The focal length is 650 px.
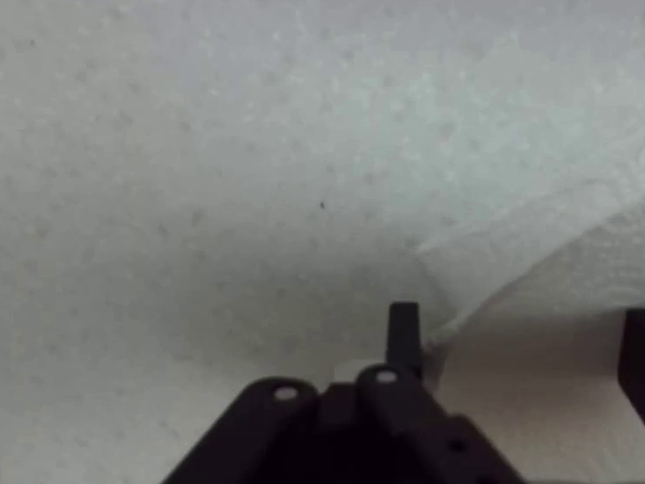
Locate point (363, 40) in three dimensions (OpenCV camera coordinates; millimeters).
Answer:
(11, -52, 170)

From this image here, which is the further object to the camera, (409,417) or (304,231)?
(304,231)

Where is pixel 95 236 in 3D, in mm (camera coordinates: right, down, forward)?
(-71, -2, 217)

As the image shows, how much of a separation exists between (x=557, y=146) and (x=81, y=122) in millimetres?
137

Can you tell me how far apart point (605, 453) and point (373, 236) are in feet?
0.330

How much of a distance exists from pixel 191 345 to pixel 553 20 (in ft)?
0.498

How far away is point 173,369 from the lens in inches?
9.11

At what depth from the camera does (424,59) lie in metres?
0.167

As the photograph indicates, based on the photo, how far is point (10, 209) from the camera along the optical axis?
0.727 feet

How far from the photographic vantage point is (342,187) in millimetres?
188

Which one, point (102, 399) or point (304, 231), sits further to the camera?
point (102, 399)

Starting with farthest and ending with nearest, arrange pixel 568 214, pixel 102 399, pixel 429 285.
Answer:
pixel 102 399
pixel 429 285
pixel 568 214

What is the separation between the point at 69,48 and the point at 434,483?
161 mm

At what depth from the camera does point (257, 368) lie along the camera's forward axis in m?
0.222

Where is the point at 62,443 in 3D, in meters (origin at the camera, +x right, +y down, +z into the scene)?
(-0.099, 0.078, 0.261)

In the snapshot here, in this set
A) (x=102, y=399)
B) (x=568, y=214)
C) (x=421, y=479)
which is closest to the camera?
(x=421, y=479)

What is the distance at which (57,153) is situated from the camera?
208 millimetres

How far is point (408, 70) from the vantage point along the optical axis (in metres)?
0.170

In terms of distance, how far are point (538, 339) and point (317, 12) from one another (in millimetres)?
109

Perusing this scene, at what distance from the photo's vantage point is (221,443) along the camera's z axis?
10.4 cm

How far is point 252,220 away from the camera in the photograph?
20.0cm

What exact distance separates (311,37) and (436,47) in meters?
0.033
